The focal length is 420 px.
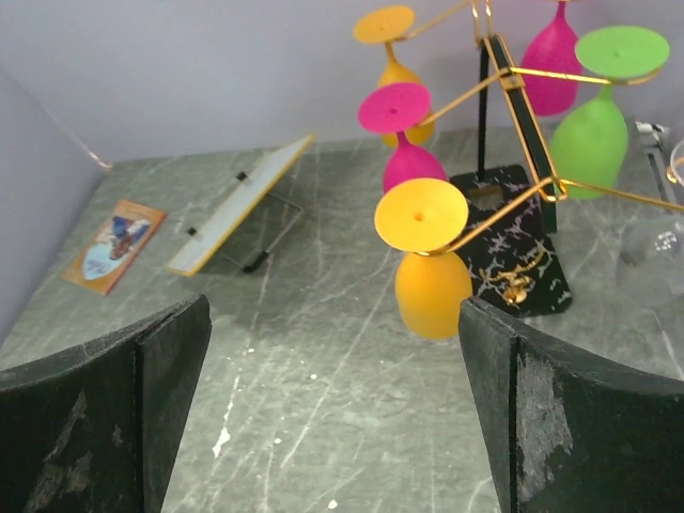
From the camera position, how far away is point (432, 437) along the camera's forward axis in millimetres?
507

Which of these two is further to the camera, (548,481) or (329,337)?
(329,337)

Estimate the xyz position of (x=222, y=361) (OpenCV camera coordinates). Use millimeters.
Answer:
(-193, 164, 636)

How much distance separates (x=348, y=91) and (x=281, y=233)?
281 mm

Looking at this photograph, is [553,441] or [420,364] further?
[420,364]

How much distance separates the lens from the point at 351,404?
55.3 centimetres

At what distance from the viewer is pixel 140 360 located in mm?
100

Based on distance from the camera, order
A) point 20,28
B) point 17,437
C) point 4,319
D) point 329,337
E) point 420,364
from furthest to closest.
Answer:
point 4,319
point 20,28
point 329,337
point 420,364
point 17,437

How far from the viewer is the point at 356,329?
610 millimetres

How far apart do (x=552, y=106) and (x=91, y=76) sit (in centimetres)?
82.5

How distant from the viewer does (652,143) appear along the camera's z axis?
26.67 inches

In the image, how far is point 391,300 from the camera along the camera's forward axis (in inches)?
24.52

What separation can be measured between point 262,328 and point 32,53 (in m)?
0.684

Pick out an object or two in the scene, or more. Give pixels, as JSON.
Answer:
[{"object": "wine glass rack", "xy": [524, 229]}]

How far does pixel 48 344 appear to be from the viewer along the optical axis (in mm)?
742

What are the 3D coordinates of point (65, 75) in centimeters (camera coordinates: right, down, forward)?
(-55.6, -34.9, 81.3)

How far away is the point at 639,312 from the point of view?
52.8 cm

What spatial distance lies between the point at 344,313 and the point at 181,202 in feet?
1.504
